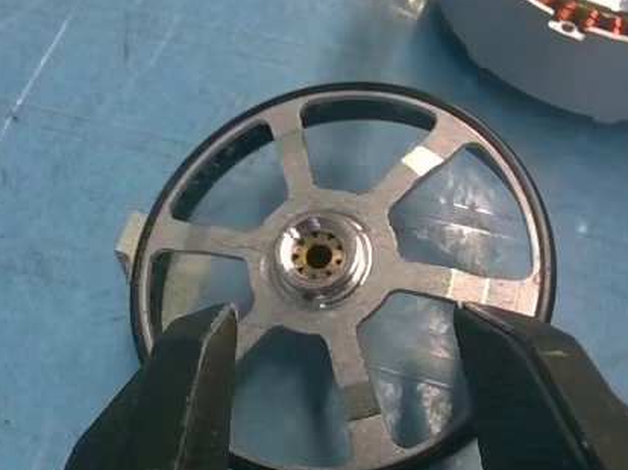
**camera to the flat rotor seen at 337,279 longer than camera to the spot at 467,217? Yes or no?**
no

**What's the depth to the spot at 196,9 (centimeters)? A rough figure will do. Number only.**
19

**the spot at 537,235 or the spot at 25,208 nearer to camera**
spot at 537,235

